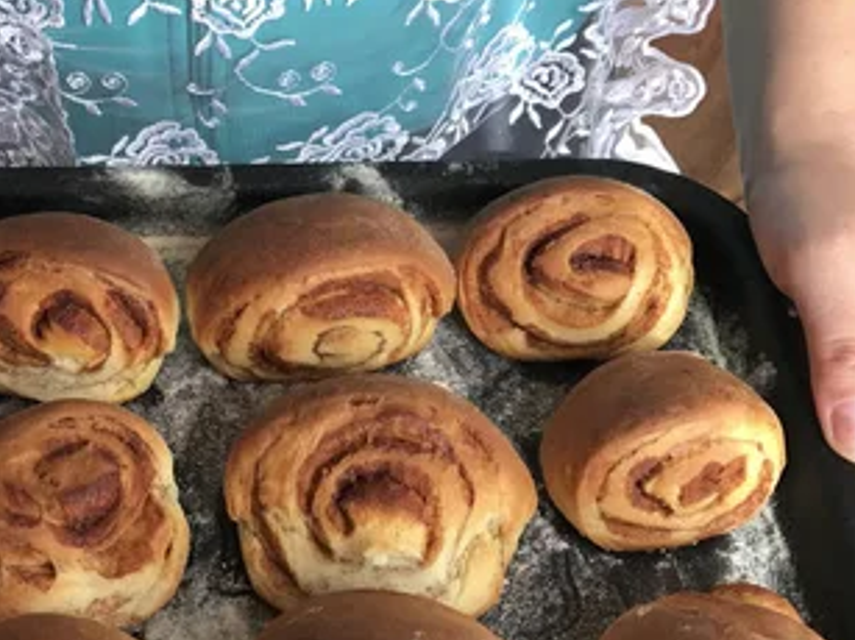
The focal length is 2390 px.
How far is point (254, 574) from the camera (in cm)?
72.1
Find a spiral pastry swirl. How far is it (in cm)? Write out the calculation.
Pixel: (377, 493)
Edge pixels: (226, 482), (536, 505)
Span in pixels = √((536 - 226)² + (505 - 482)²) = 311 px
Physical span ≈ 9.3 cm
Distance from the camera = focal length · physical span / span in pixels = 2390 · 9.3 / 311 = 71.5 cm
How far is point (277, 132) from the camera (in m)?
0.844
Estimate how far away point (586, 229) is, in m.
0.768
